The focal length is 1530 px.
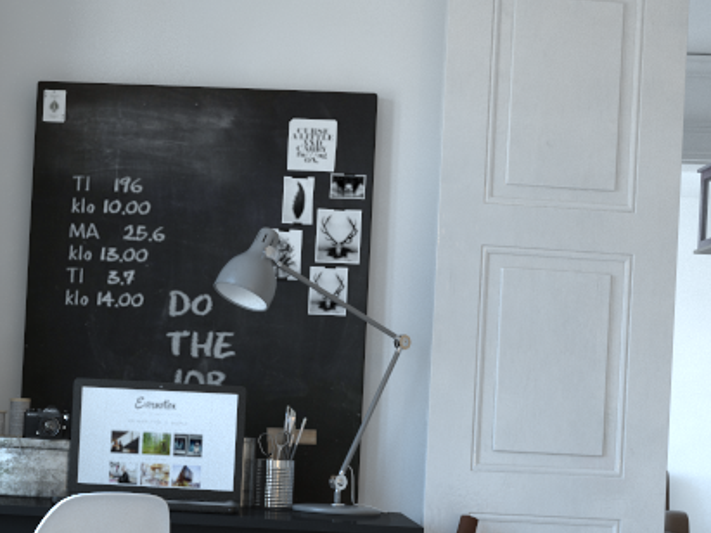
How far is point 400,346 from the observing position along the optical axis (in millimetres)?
4134

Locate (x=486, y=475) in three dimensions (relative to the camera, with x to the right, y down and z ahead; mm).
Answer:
(351, 559, 4143)

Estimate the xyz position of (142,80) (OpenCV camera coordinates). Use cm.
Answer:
(-60, -53, 437)

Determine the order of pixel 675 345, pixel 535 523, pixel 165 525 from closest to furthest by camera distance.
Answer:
1. pixel 165 525
2. pixel 535 523
3. pixel 675 345

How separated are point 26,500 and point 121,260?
842 mm

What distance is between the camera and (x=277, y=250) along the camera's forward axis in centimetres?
428

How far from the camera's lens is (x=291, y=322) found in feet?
14.0

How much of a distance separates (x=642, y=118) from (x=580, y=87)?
19 cm

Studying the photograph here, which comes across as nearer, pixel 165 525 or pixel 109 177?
pixel 165 525

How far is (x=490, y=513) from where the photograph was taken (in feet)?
13.6

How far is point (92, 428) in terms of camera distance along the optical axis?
3874 mm

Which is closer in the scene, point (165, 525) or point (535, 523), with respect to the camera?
point (165, 525)

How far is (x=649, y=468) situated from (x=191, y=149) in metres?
1.53

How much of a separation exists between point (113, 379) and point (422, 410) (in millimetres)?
915

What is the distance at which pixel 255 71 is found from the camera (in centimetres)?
438

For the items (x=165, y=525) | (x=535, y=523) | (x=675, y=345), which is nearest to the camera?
(x=165, y=525)

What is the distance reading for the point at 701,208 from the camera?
5.97m

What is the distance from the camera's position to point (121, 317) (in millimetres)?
4233

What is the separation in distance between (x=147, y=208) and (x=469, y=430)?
107 cm

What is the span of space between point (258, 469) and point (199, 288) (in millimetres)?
578

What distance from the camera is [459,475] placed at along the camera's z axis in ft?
13.5

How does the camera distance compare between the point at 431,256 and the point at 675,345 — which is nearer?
the point at 431,256

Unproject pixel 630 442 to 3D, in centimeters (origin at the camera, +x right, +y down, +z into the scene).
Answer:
(74, 48, 423)
